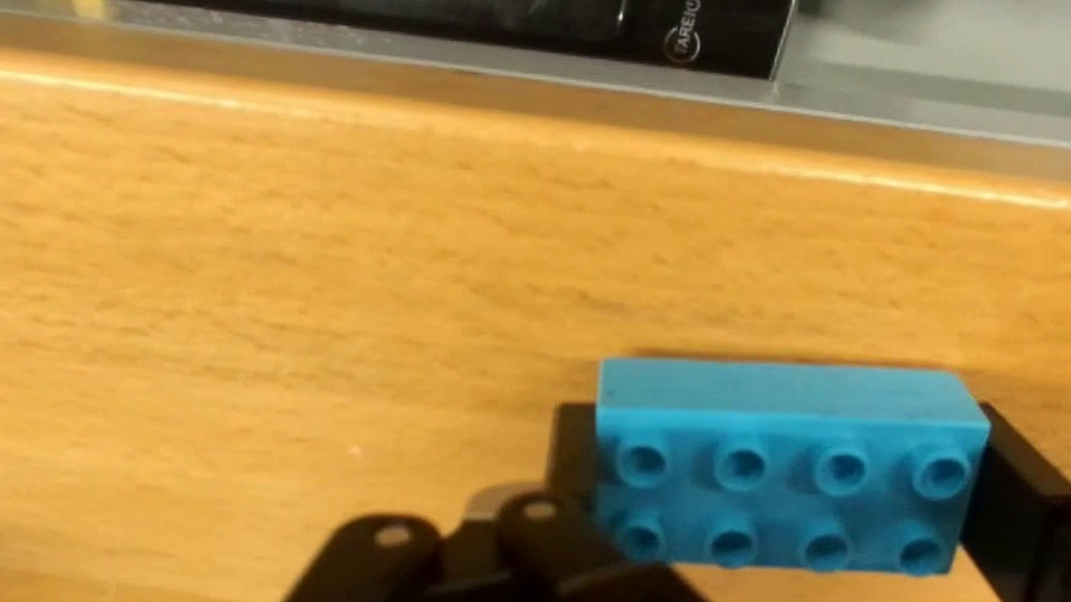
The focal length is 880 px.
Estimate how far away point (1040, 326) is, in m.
0.16
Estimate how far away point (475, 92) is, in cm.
15.7
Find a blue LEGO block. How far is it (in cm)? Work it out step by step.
Pixel: (789, 466)
Edge pixels: (596, 457), (977, 474)
Apparent size = √((977 − 596)² + (474 − 457)²) = 381 px
True size ≈ 6.4 cm
Distance = focal length × true size / apparent size = 880 × 6.4 / 381 = 14.8 cm
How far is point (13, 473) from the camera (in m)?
0.19
